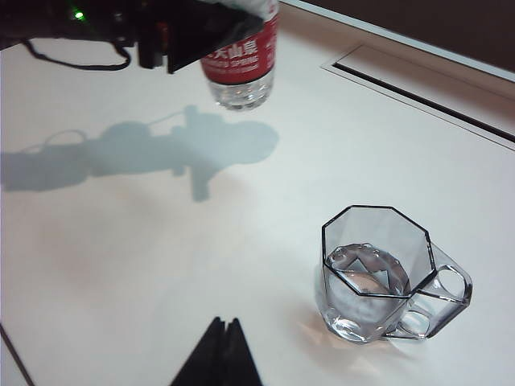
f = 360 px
Am I to the right of the mug at (389, 285), meaning I should slide left? No.
Ignoring left-right and up-down, how far ahead of the fingers along the gripper's axis is the bottle at (238, 70)? Reply in plain English. Depth-wise, along the approach, the bottle at (238, 70) lies in front of the fingers by 26.5 cm.
